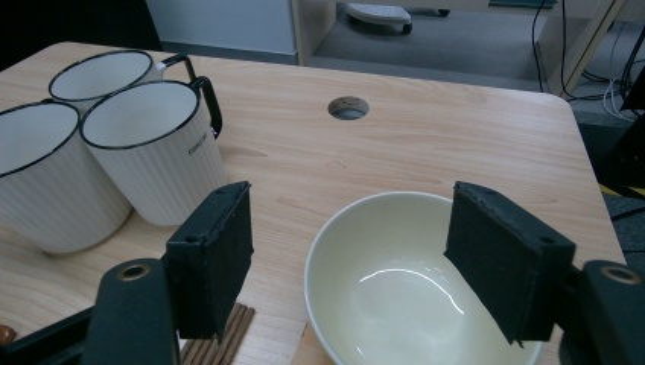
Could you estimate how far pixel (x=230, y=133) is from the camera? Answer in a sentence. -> The depth of pixel (x=230, y=133) is 377 millimeters.
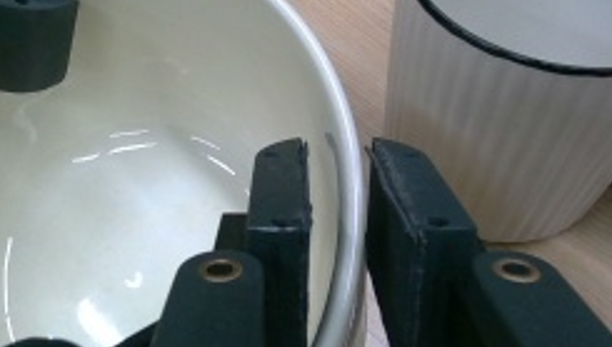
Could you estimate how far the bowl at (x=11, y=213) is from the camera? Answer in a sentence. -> The depth of the bowl at (x=11, y=213) is 144 millimeters.
